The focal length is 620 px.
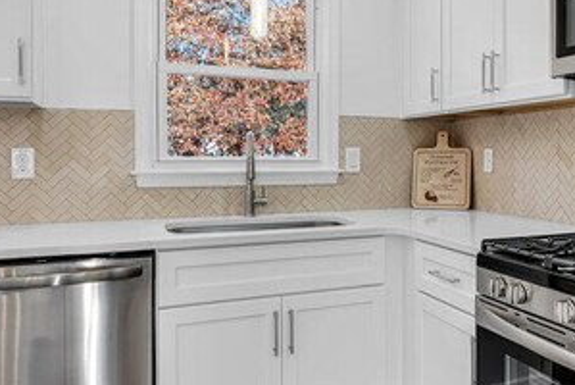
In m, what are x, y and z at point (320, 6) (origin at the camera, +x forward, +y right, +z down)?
(3.11, 0.17, -0.95)

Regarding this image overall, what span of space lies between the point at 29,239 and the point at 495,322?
158 centimetres

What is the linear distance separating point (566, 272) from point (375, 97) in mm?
1881

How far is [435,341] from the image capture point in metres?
2.29

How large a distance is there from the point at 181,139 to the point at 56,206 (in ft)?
1.99

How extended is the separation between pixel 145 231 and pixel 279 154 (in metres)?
0.89

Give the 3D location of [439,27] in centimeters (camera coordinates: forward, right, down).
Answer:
(276, 71, -77)

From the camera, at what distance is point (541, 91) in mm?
2058

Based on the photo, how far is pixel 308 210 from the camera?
307cm

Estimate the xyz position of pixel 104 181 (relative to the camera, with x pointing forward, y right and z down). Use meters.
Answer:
(2.82, -0.77, -0.05)

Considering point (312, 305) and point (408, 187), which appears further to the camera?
point (408, 187)

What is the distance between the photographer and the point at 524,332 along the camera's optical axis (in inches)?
63.4

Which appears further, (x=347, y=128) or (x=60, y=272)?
(x=347, y=128)

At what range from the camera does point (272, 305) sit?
240cm

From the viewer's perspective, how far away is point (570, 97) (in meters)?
1.99

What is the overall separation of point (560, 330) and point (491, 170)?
153cm

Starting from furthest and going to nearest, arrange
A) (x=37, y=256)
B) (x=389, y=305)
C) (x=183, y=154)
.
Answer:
(x=183, y=154), (x=389, y=305), (x=37, y=256)

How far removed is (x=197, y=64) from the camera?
300 cm

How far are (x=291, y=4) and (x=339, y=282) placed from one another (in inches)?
58.2

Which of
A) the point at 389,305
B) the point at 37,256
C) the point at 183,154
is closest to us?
the point at 37,256

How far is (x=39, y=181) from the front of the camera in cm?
273

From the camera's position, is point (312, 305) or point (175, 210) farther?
point (175, 210)

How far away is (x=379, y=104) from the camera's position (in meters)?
3.19
